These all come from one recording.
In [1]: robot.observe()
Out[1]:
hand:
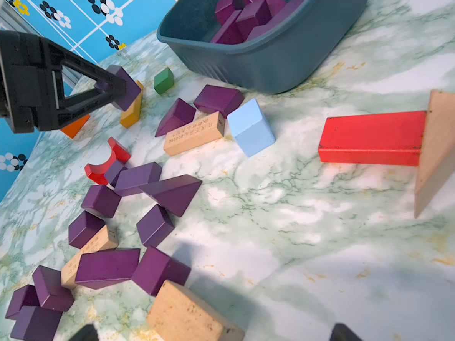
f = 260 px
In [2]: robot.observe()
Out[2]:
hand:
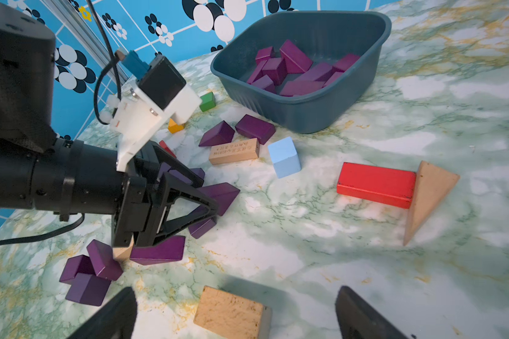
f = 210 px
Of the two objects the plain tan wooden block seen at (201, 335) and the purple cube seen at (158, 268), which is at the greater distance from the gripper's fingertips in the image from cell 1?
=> The purple cube
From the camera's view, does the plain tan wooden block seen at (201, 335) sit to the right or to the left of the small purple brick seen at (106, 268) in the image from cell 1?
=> Right
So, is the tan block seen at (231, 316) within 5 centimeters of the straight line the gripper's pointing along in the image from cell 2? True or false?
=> False
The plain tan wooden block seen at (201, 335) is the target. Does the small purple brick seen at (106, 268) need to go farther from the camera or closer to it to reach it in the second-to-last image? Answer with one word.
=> Closer
